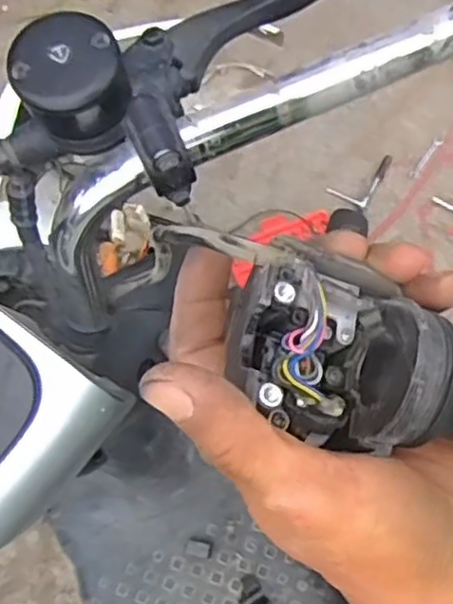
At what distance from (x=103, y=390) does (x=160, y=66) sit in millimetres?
164

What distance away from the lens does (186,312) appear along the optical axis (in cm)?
25.6

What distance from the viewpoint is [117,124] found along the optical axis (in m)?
0.32

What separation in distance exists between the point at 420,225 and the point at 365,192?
0.13m

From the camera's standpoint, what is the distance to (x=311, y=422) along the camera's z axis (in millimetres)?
215

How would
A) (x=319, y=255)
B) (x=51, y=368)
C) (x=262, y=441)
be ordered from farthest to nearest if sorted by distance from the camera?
(x=51, y=368), (x=319, y=255), (x=262, y=441)

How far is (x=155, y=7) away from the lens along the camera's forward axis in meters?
1.69

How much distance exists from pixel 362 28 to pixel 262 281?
151.2 centimetres

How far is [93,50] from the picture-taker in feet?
0.97

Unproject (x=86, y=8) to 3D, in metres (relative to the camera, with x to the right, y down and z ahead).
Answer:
(-0.314, -0.667, 1.666)

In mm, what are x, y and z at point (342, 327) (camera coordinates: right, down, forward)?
(40, 9, 240)

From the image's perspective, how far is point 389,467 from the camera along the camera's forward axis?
0.684 feet

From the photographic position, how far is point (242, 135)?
0.32 meters

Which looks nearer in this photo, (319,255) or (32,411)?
(319,255)

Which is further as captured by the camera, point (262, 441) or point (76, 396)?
point (76, 396)

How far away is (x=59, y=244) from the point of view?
35.0cm

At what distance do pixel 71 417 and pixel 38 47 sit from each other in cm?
18.1

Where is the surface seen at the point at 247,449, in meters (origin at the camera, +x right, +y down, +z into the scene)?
(0.006, 0.042, 0.194)

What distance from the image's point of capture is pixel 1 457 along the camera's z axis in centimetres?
36.6

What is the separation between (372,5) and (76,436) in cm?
148.9

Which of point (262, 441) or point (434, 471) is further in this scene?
point (434, 471)

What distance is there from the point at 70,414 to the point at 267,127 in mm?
179

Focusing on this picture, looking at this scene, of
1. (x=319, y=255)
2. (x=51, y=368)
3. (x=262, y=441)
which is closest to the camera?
(x=262, y=441)
